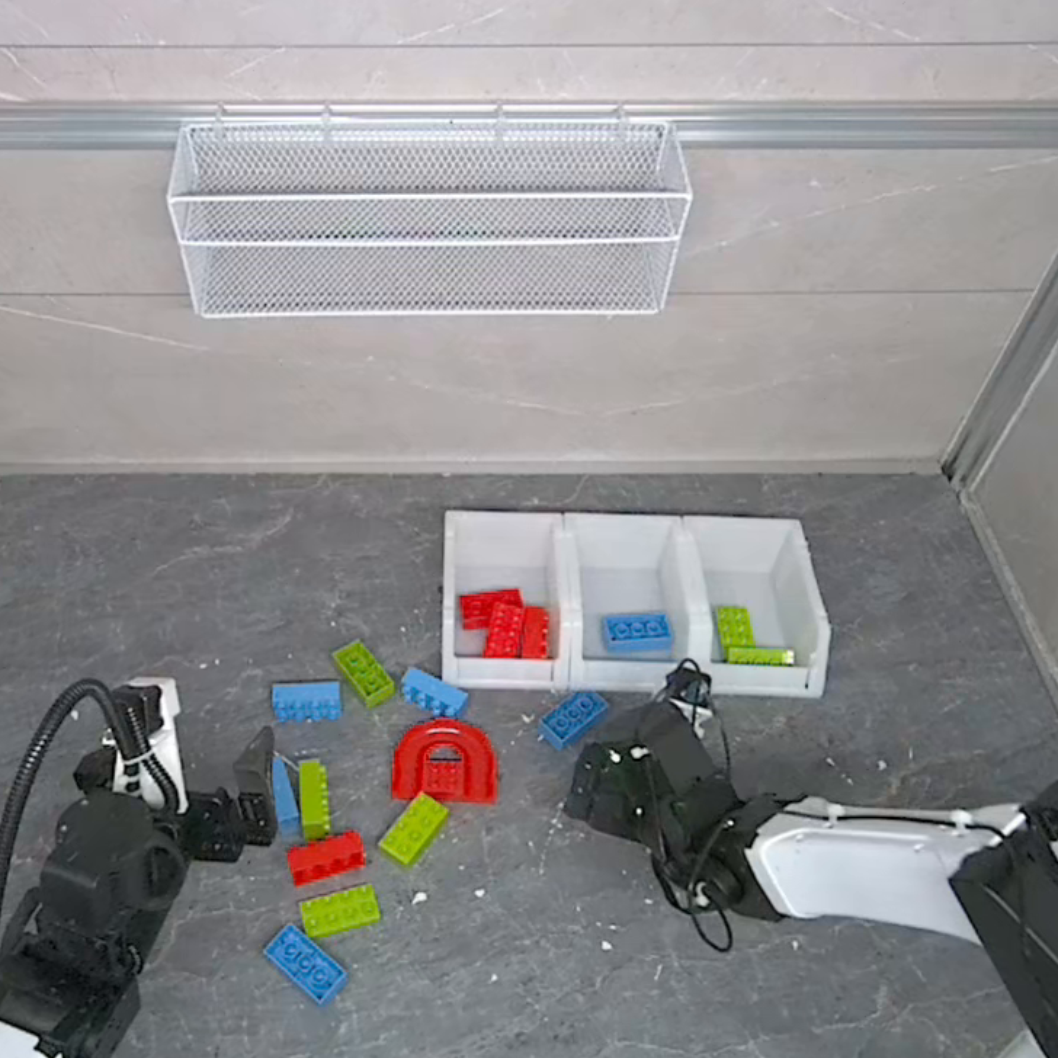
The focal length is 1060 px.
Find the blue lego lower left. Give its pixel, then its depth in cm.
(317, 974), 84.9 cm
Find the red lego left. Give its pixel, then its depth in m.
(310, 862), 0.911 m
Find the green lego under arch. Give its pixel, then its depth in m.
(423, 820), 0.937 m
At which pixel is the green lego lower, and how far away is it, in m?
(334, 913), 0.891 m
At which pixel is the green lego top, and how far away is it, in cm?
(365, 675), 103.6 cm
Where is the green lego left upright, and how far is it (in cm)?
(313, 779), 95.6 cm
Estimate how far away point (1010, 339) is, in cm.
112.7
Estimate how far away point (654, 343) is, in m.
1.14
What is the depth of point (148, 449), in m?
1.25
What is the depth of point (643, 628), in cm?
106.0
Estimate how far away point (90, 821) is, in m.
0.63
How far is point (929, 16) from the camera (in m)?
0.88
